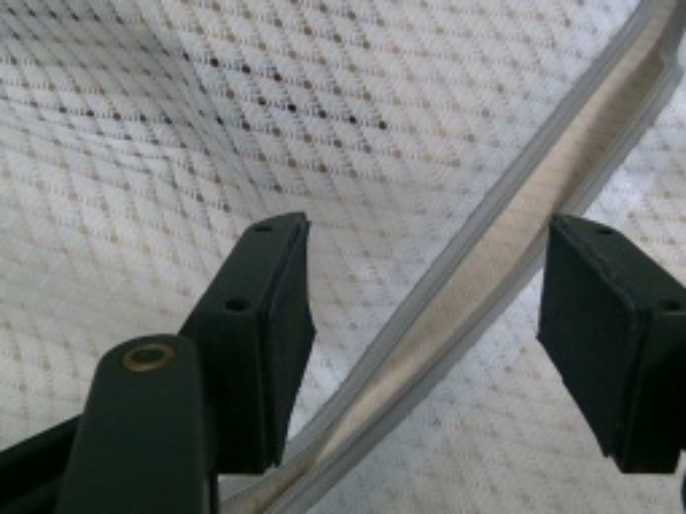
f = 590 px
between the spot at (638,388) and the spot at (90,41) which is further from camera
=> spot at (90,41)
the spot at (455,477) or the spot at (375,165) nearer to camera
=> spot at (455,477)
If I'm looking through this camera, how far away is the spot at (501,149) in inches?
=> 6.7
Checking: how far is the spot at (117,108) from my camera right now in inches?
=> 6.8
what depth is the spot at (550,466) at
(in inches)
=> 5.4
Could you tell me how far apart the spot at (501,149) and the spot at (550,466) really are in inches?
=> 3.5
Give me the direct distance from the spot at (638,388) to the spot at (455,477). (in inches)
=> 3.0
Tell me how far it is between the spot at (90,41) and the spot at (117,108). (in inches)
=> 0.8
